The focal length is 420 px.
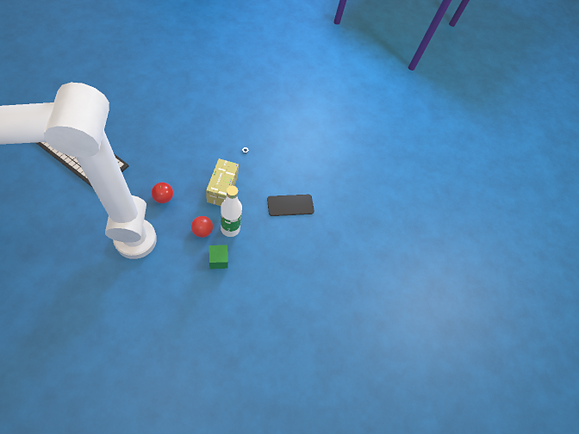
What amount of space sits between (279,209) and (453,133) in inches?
30.21

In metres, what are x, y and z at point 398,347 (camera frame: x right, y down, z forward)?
(0.309, 0.372, 1.200)

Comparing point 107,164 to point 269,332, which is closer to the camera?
point 107,164

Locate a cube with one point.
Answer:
[218, 257]

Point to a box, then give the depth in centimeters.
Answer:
(221,181), 127.4 centimeters

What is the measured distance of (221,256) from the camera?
118.8 cm

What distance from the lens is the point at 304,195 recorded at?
4.509 feet

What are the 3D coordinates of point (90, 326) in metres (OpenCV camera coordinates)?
(-0.539, 0.297, 1.096)

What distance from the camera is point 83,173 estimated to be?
50.44 inches

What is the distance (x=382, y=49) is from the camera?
69.60 inches

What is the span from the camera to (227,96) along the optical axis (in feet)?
5.025

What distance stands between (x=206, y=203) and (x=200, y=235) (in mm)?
133

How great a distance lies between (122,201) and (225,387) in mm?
546

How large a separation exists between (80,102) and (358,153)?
0.997 meters

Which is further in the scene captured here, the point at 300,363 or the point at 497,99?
the point at 497,99

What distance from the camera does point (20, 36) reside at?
151.9 centimetres

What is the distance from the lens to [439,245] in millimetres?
1373

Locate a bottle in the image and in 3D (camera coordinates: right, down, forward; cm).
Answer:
(231, 213), at (-16.2, -1.1, 114.6)

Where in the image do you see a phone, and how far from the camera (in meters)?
[290,205], 1.350 meters

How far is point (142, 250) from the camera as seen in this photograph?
1.179m

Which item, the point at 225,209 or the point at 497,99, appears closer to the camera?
the point at 225,209
